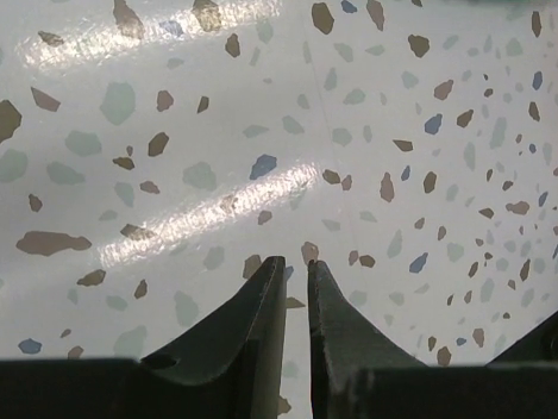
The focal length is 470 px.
depth from camera for the spot at pixel [93, 242] I'd say 24.2 cm.
Please report the distance between the lens and the spot at pixel [264, 206]. Around 27.9 cm.
So how far is the spot at pixel [348, 130] from the spot at pixel [264, 206]? About 7.3 cm, straight-line.
Quick one: the spot at pixel [515, 374] or the spot at pixel [414, 58], which is farther out from the camera? The more distant is the spot at pixel [414, 58].
